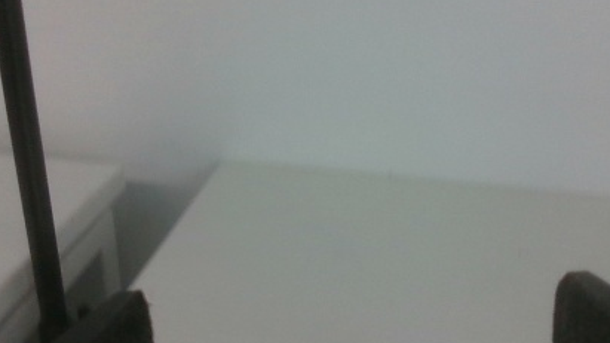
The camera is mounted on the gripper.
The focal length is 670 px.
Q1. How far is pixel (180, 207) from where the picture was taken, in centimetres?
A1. 74.1 centimetres

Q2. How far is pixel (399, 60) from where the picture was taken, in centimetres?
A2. 61.6 centimetres

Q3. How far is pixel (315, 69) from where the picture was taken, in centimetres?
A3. 63.8 centimetres

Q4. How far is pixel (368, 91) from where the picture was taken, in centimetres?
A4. 63.5 centimetres

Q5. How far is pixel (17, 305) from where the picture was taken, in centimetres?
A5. 51.7 centimetres

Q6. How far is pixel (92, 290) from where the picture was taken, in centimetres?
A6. 65.8 centimetres

